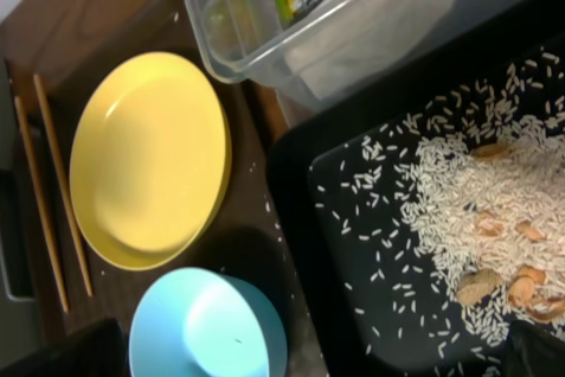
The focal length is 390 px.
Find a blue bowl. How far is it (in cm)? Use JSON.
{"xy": [209, 338], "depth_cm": 29.8}
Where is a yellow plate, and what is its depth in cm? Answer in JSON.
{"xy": [151, 155], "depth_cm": 33.8}
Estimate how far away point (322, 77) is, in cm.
23.6
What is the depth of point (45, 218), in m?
0.391
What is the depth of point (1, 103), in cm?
44.5
